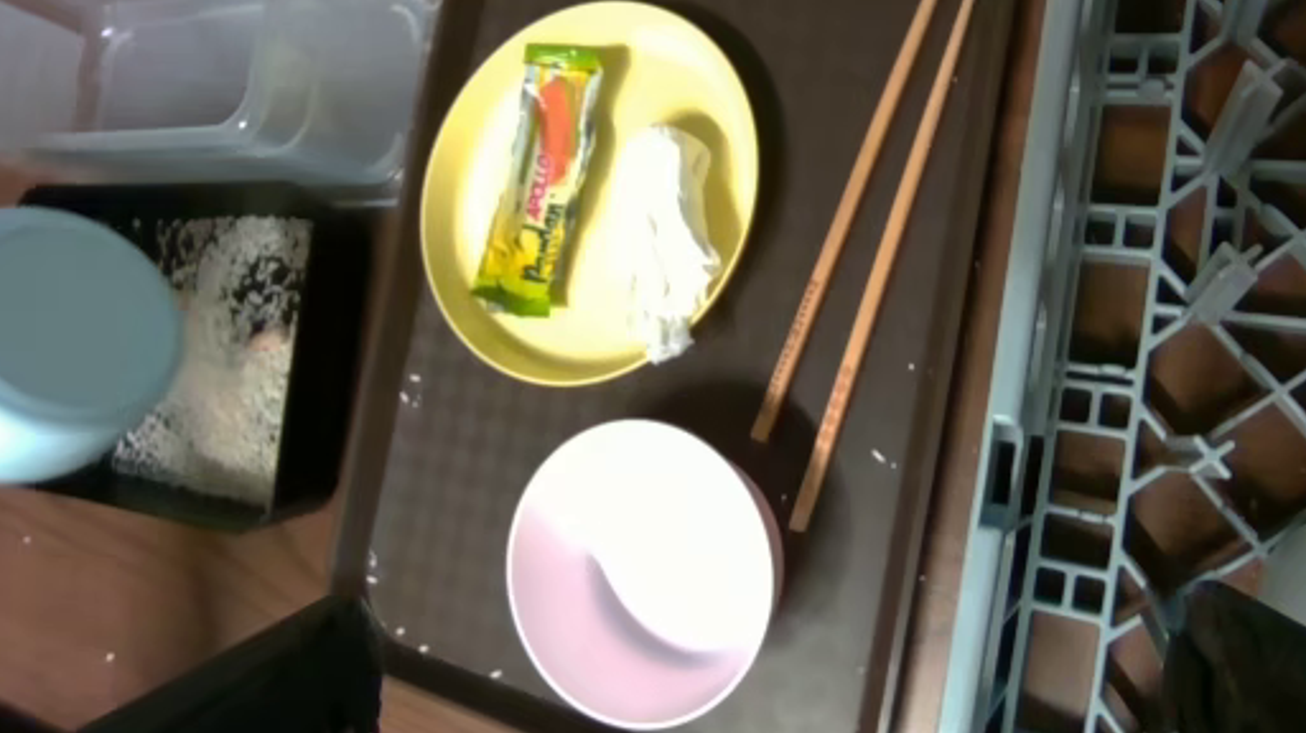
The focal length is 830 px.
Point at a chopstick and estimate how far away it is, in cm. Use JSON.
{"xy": [958, 31], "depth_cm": 34.4}
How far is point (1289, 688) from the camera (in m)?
0.073
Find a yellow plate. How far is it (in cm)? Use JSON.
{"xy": [670, 72], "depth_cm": 39.0}
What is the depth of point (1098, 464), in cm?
30.5
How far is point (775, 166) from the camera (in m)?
0.372
